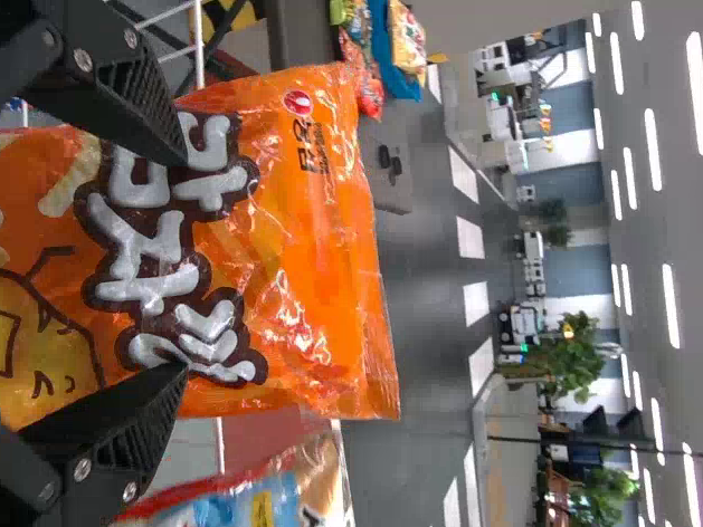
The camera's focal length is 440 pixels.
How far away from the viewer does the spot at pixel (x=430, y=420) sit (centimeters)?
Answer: Maybe 401.4 centimeters.
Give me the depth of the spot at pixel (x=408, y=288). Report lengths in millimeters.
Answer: It's roughly 3786 millimeters from the lens.
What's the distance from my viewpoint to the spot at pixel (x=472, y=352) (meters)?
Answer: Approximately 5.653 meters.
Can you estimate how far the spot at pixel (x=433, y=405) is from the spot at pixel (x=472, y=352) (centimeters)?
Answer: ~173.4 centimeters
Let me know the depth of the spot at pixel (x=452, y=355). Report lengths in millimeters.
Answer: Somewhere near 4827 millimeters.
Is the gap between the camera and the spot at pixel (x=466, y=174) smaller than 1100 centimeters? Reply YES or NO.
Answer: YES
